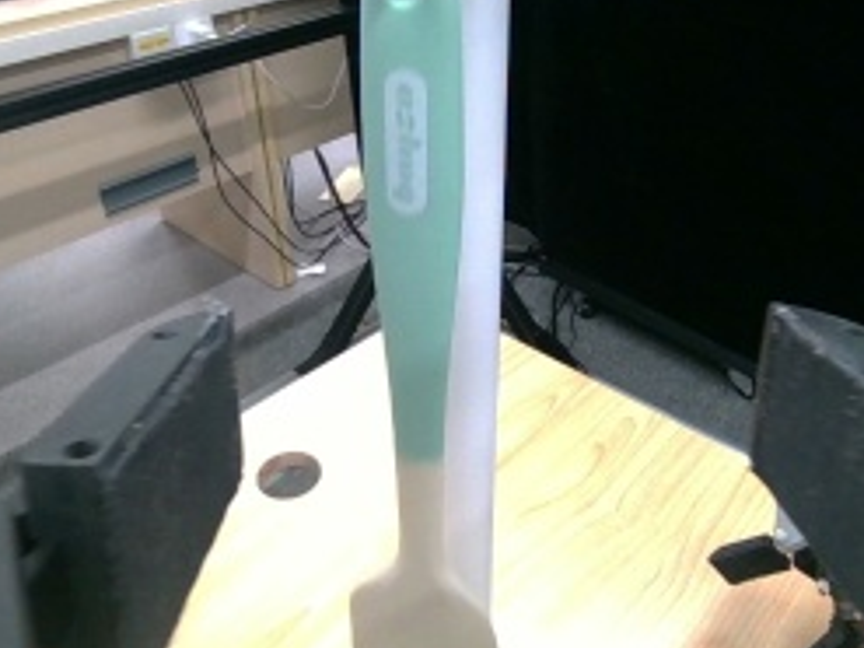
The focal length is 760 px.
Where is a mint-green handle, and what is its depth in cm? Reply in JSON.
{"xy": [411, 64], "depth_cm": 12.2}
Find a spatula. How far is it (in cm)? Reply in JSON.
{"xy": [421, 628], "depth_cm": 19.2}
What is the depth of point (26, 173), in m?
1.40
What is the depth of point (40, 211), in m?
1.44
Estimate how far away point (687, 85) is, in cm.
130.5
